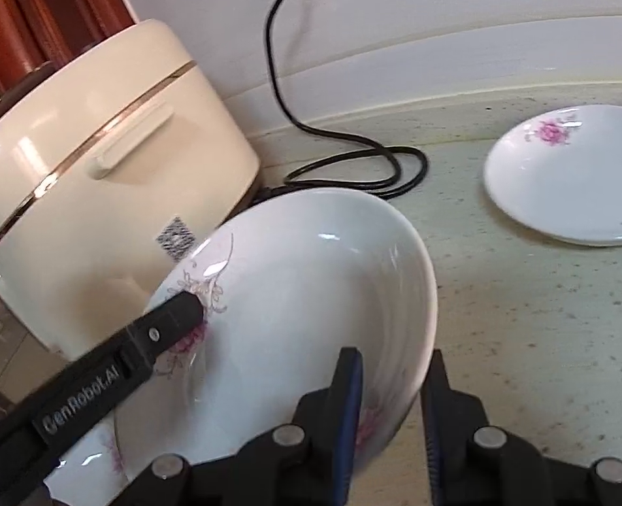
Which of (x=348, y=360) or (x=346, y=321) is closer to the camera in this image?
(x=348, y=360)

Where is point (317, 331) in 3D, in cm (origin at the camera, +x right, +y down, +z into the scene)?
(0.2, 3.1, 15.7)

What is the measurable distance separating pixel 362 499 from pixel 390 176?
9.92 inches

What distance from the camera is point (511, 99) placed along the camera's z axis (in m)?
0.270

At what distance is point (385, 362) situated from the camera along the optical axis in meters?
0.128

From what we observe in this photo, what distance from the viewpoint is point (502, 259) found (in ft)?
0.691

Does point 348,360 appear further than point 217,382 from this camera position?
No

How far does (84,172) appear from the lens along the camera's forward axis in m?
0.230

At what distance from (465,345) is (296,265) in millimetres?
92

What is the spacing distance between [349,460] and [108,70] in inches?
11.17

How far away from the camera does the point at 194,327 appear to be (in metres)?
0.182

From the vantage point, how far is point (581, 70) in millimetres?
228

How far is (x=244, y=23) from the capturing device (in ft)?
1.175

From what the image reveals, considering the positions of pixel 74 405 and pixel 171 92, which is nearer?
pixel 74 405

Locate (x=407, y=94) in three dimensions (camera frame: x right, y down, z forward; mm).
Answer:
(81, -141, 328)

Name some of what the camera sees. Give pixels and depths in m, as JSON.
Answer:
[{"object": "speckled counter", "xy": [582, 374], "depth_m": 0.140}, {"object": "smaller flowered plate", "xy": [595, 178], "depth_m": 0.213}]

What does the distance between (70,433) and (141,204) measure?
0.201 m

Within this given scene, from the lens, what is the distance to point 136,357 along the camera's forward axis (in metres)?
0.113
